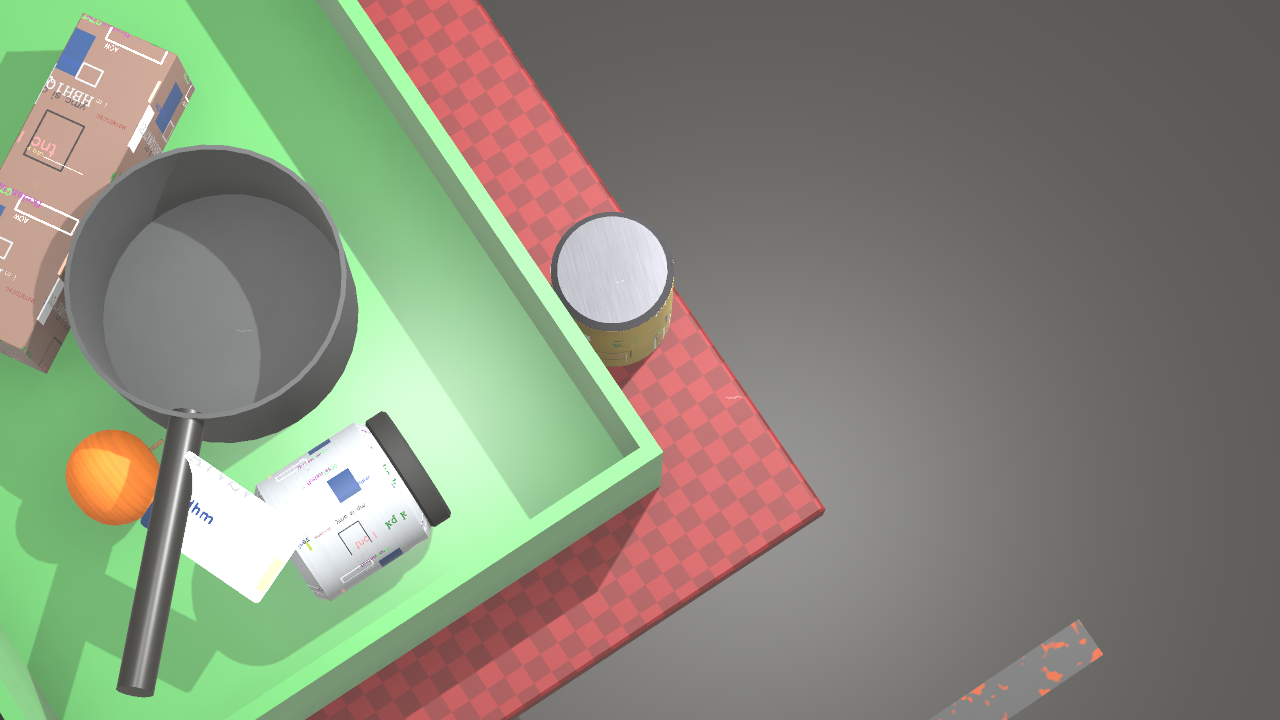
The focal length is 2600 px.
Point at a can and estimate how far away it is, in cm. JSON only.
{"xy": [616, 284], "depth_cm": 155.0}
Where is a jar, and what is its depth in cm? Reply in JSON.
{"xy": [355, 504], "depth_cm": 154.6}
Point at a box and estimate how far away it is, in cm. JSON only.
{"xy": [69, 164], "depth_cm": 160.3}
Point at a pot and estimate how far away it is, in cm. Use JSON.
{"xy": [206, 327], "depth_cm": 165.0}
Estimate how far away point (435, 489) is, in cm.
156.1
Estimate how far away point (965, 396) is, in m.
2.35
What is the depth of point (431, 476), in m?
1.63
